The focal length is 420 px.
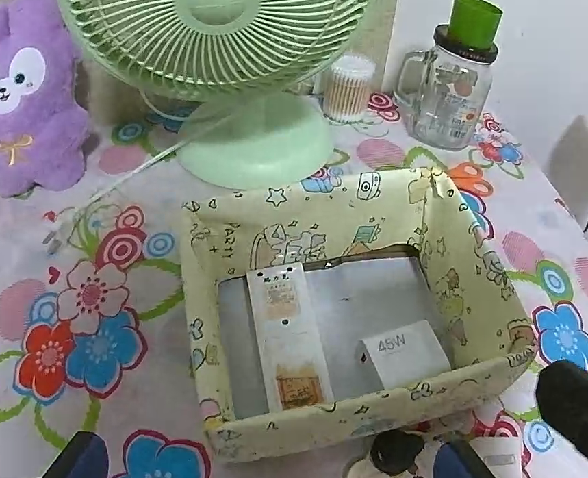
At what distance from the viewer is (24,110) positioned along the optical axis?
1.131ft

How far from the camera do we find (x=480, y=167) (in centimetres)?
47.4

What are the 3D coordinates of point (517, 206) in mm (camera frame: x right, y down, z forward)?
(255, -47, 436)

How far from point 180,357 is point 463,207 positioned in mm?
238

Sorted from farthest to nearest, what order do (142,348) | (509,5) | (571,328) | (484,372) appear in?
(509,5) > (571,328) > (142,348) > (484,372)

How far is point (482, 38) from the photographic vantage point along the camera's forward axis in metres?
0.375

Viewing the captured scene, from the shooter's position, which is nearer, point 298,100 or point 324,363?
point 324,363

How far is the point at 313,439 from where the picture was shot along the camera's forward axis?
22.2cm

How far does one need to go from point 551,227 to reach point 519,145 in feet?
0.493

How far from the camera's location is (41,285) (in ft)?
1.104

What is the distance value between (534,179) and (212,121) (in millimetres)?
395

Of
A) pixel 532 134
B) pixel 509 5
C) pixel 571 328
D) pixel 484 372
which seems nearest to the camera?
pixel 484 372

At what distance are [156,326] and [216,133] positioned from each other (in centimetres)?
22.1

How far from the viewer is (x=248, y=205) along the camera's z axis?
27.8cm

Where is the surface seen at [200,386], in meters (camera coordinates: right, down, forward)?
(-0.046, 0.072, 0.195)

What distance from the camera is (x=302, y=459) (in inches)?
10.14

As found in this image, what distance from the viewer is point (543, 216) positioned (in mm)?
431

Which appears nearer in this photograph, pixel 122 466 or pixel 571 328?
pixel 122 466

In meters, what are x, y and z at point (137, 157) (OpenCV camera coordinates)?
(-0.175, -0.097, 0.450)

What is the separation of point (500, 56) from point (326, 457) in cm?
61.7

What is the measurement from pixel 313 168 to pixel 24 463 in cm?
38.5

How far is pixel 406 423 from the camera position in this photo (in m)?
0.251

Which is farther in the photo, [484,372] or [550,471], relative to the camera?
[550,471]
